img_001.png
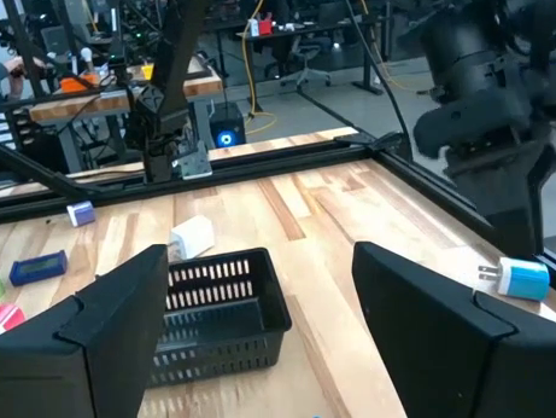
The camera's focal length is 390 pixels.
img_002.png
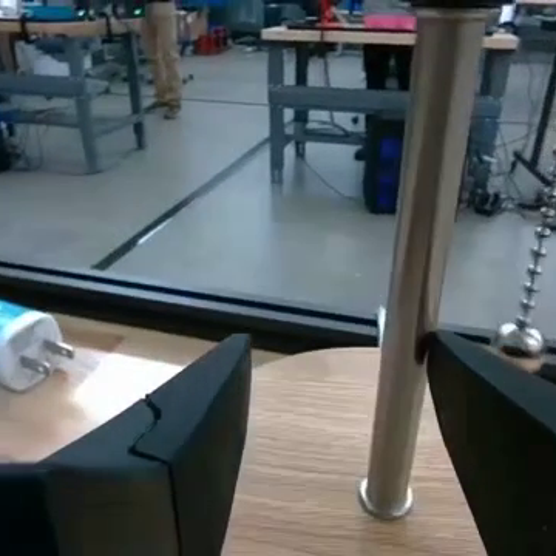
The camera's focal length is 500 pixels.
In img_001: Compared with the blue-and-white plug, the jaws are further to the left in the image.
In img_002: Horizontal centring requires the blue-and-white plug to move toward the right.
